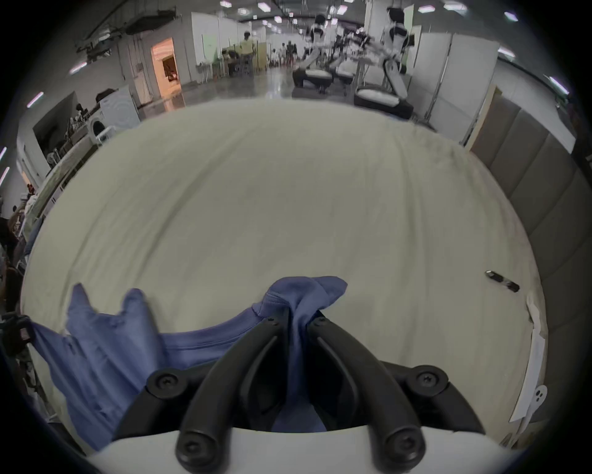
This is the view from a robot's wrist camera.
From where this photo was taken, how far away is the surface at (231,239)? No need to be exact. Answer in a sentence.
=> From the lens, the surface at (231,239) is about 18 centimetres away.
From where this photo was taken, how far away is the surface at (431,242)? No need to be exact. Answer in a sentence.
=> From the lens, the surface at (431,242) is about 19 centimetres away.
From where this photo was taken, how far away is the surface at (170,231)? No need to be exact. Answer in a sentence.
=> From the lens, the surface at (170,231) is about 19 centimetres away.
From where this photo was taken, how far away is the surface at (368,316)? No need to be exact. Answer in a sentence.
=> From the lens, the surface at (368,316) is about 15 centimetres away.
